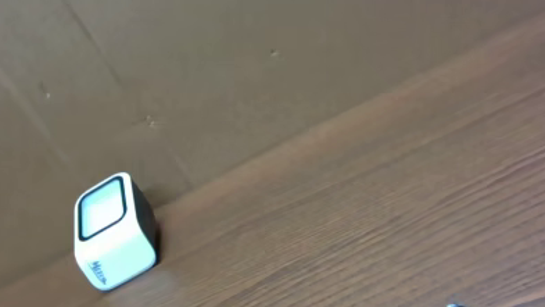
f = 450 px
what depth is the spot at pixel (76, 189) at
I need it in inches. ~25.9 in.
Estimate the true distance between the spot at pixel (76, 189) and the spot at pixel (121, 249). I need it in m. ~0.204 m.
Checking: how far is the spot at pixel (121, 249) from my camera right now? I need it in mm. ~506 mm.
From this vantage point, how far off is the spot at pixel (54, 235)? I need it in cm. ~68.9 cm.
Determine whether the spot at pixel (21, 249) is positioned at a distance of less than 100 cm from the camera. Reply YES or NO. YES.
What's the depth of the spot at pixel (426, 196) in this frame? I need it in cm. ~41.1 cm.
